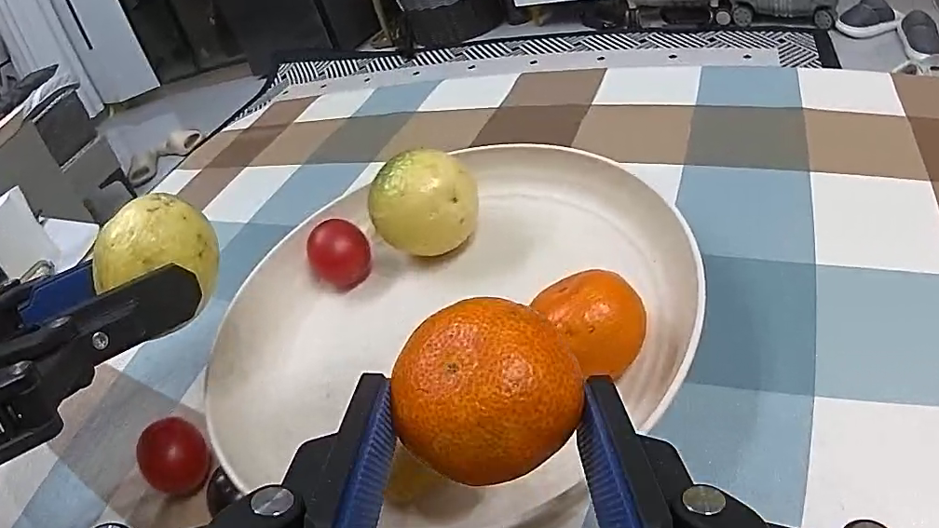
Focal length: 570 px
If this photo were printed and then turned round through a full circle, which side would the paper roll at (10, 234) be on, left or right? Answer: Left.
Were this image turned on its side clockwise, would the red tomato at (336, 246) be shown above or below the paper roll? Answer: Below.
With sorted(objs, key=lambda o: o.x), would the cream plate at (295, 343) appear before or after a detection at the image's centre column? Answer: Before.
